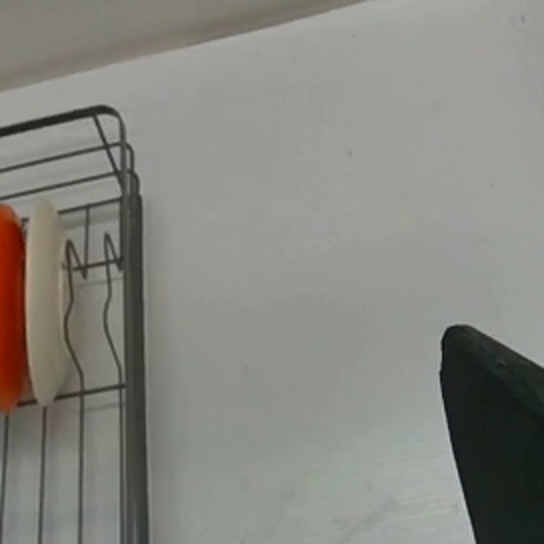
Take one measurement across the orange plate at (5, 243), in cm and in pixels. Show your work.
True size ≈ 14.1 cm
Edge pixels: (1, 204), (5, 410)
Size in pixels = √((5 - 1)² + (410 - 204)²) = 206 px
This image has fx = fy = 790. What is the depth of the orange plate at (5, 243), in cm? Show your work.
Depth = focal length · true size / size in pixels = 790 · 14.1 / 206 = 54.1 cm
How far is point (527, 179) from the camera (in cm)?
60.8
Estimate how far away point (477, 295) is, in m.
0.570
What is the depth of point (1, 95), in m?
0.803
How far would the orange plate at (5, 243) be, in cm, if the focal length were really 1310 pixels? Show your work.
Depth = focal length · true size / size in pixels = 1310 · 14.1 / 206 = 89.7 cm
